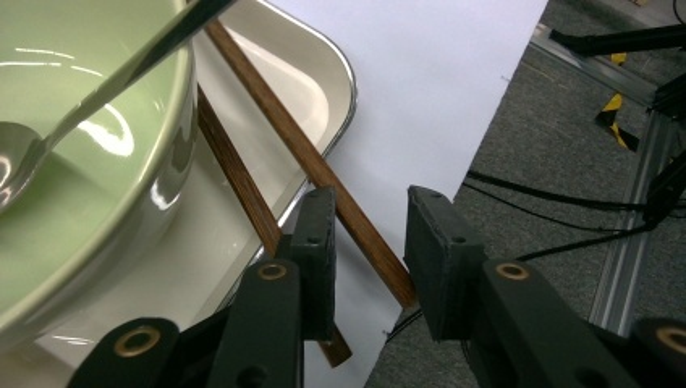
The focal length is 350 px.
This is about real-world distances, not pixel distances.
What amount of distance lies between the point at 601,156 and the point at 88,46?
3.557 ft

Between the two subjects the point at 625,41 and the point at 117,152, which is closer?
the point at 117,152

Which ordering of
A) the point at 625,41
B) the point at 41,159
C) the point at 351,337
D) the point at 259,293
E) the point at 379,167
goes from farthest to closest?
the point at 625,41
the point at 379,167
the point at 351,337
the point at 41,159
the point at 259,293

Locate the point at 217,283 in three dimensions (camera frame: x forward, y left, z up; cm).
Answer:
(11.7, 4.2, -3.0)

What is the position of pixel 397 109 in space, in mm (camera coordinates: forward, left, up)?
(148, -23, 36)

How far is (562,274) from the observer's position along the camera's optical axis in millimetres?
797

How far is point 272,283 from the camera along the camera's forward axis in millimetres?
64

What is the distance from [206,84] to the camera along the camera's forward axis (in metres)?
0.139

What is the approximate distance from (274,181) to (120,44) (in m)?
0.063

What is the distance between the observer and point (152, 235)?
0.085 metres

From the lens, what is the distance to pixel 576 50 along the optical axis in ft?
3.152

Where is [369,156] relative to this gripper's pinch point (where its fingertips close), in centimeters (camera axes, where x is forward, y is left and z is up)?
(2.8, -0.2, 2.2)

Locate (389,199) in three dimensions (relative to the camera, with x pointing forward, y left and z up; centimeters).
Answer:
(13.6, -1.8, -0.2)

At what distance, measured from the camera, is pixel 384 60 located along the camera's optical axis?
155mm

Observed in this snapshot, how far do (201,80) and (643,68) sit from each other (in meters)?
1.282

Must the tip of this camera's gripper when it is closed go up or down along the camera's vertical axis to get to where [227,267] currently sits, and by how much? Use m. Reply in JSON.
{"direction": "down", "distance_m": 0.019}

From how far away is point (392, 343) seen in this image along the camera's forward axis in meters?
0.717

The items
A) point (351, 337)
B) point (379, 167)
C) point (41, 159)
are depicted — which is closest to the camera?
point (41, 159)

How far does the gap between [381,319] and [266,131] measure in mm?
82

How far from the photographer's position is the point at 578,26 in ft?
3.320

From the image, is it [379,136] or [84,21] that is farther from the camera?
[379,136]

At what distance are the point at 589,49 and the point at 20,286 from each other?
1.209 meters

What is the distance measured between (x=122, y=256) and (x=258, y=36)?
0.346 ft

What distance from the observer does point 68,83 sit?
11.5 cm

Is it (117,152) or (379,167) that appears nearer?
(117,152)

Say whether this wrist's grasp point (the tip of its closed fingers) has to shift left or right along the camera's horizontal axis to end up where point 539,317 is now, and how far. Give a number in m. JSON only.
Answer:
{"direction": "right", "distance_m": 0.022}

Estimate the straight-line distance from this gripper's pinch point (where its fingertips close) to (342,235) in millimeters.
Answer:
20
